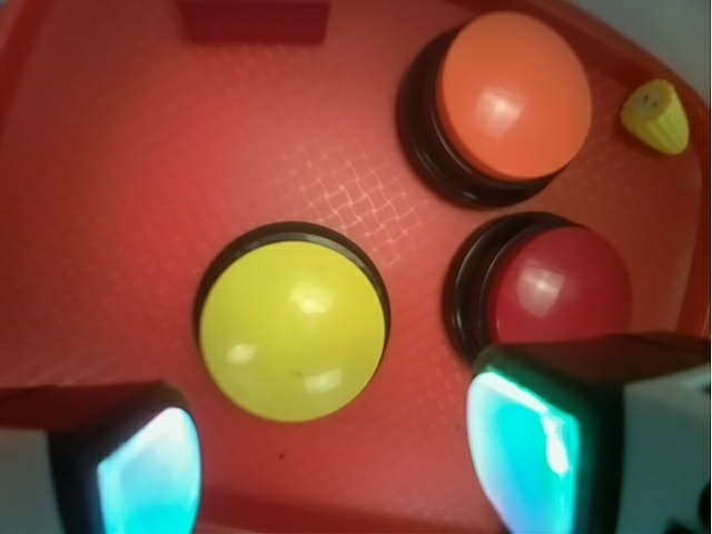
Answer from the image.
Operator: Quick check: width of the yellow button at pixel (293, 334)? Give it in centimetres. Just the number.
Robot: 7
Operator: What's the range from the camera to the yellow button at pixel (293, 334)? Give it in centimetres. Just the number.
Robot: 14
